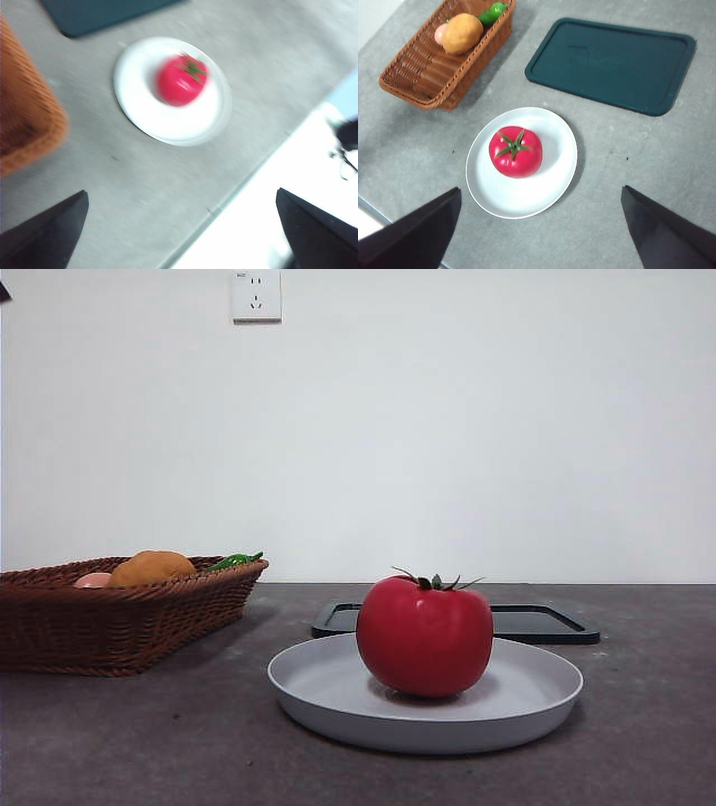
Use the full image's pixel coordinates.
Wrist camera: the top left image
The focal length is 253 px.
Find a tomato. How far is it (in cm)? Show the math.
Location: (180, 83)
Opposite edges: (161, 99), (199, 61)
Size in the image = sqrt((199 - 161)^2 + (99 - 61)^2) = 54 px
Actual size ≈ 8.1 cm
Distance = focal length * actual size / size in the image = 253 * 8.1 / 54 = 37.9 cm
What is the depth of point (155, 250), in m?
0.336
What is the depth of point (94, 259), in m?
0.307
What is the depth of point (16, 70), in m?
0.290
